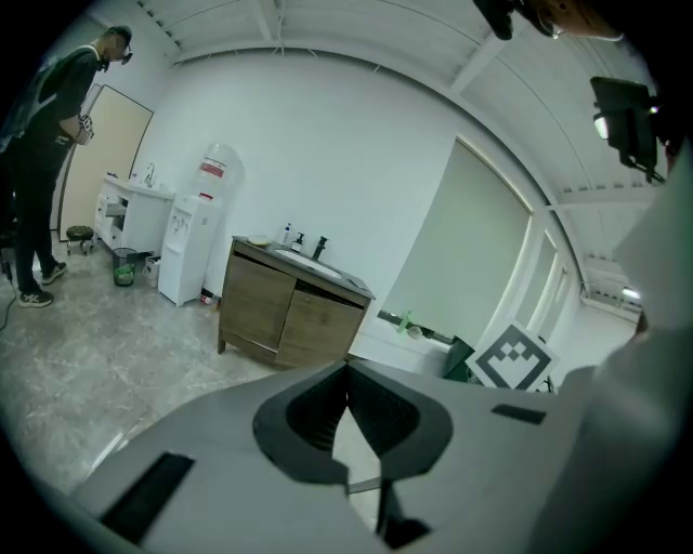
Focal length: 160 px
(1) I need the actual distance from the spot at x=463, y=374 to the spot at x=408, y=219, not the on-screen one. [centimeters]
Solution: 140.4
(2) Let me check the distance from the spot at x=430, y=145 to the spot at x=324, y=245. [centimeters]
Solution: 132.0
(3) How distant is the spot at x=232, y=232 from the spot at x=472, y=221, in centimeters?
Solution: 231.7
(4) i need the depth for the spot at x=232, y=232
[centimeters]
Solution: 120.0
(5) Quick one: depth of the spot at x=324, y=245, in centimeters?
Solution: 118.3
